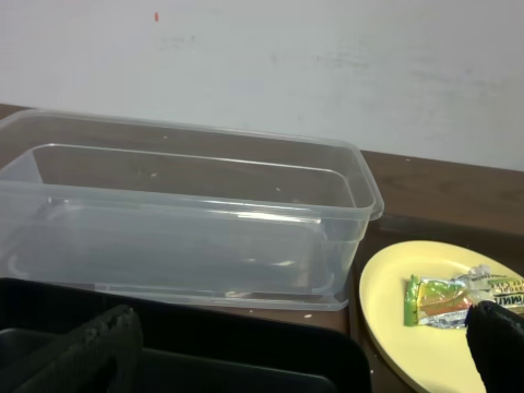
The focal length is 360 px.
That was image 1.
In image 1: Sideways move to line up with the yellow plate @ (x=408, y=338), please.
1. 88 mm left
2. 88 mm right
2. 88 mm right
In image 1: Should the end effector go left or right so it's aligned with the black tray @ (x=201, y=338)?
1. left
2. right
1. left
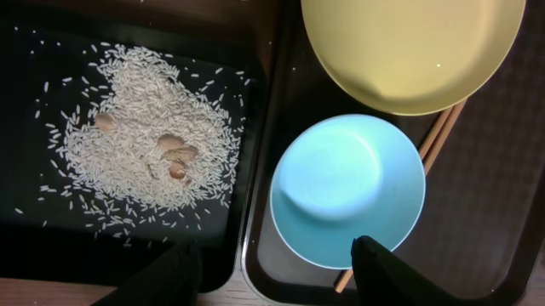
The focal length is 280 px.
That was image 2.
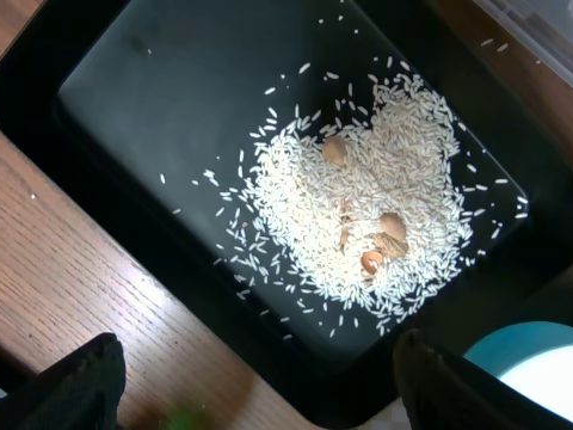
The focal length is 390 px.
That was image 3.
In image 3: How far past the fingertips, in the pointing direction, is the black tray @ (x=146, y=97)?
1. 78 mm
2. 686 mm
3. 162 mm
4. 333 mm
3. 162 mm
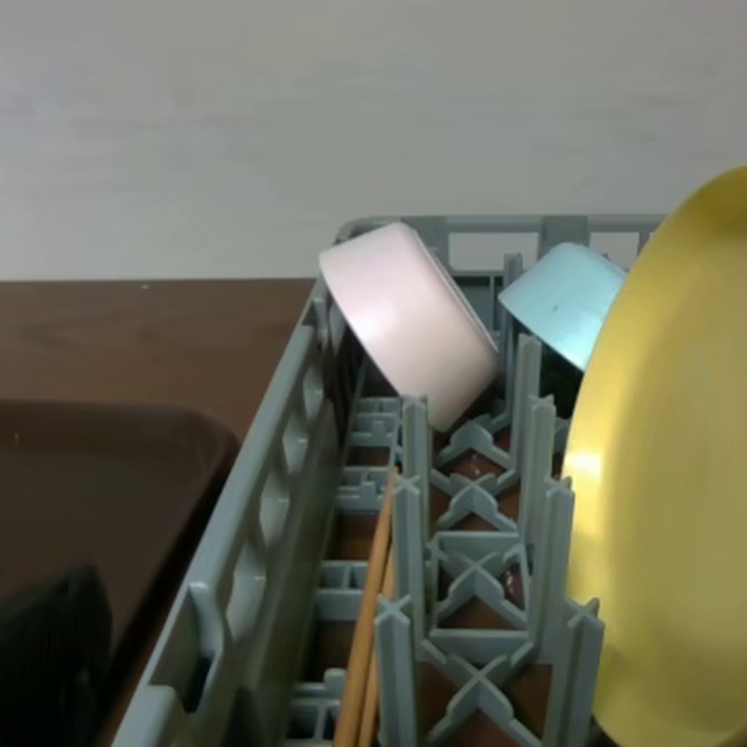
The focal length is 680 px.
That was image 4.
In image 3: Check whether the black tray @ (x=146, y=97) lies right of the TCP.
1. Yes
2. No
2. No
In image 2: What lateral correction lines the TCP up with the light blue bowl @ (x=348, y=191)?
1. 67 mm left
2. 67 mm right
2. 67 mm right
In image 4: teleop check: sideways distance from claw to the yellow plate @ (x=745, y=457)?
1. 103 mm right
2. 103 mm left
1. 103 mm right
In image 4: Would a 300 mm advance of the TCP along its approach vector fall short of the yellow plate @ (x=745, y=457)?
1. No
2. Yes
1. No
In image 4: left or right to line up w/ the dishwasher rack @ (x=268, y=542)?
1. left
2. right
1. left
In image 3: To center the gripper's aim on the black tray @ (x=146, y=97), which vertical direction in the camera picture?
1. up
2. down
1. up
